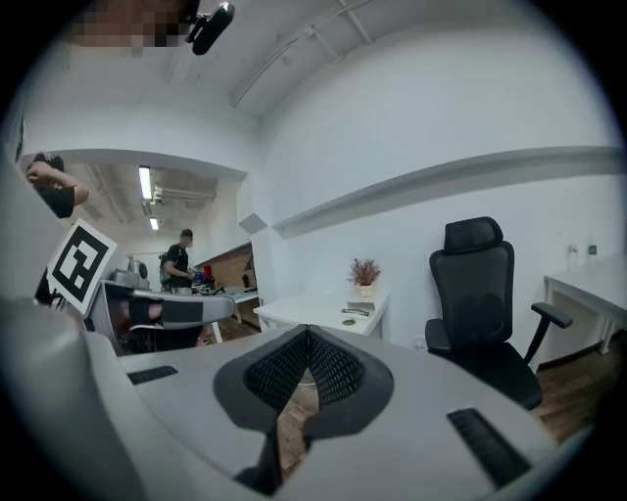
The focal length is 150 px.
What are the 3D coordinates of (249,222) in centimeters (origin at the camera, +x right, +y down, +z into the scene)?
(-70.0, -31.4, 153.6)

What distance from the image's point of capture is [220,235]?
2.593 metres

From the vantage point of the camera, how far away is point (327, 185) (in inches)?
41.45

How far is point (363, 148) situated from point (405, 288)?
0.991 m

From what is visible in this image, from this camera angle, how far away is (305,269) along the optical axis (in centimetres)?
144.2

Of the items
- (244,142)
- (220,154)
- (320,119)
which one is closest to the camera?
(320,119)

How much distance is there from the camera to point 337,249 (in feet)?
3.970

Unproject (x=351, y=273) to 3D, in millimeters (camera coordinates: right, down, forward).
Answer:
(302, 178, 1147)

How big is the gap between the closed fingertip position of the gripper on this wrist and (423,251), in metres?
1.006

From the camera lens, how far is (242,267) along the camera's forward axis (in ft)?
7.799

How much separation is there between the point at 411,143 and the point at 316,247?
106.0cm

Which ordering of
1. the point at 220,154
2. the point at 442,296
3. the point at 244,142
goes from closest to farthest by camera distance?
the point at 442,296 < the point at 220,154 < the point at 244,142

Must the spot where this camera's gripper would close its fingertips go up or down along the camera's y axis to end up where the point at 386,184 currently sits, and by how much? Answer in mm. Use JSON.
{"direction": "up", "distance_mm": 487}

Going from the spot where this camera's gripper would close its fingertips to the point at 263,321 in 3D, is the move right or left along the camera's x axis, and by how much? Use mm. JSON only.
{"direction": "left", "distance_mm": 360}

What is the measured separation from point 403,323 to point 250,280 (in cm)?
207.6

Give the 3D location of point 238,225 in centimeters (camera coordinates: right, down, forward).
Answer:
(-113.6, -39.1, 209.9)

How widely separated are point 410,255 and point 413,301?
314 mm

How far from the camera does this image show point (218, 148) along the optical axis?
122.9 cm

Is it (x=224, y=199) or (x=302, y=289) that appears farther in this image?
(x=224, y=199)

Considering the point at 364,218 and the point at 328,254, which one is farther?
the point at 328,254

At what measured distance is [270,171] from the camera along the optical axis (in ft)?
4.852

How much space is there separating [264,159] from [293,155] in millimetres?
536

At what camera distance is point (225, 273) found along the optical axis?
2898 millimetres

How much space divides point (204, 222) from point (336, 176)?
155.92 inches

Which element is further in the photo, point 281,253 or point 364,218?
point 281,253

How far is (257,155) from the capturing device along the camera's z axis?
1.565 meters

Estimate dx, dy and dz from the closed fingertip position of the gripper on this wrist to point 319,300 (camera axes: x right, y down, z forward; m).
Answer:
(0.055, 0.307, 0.929)
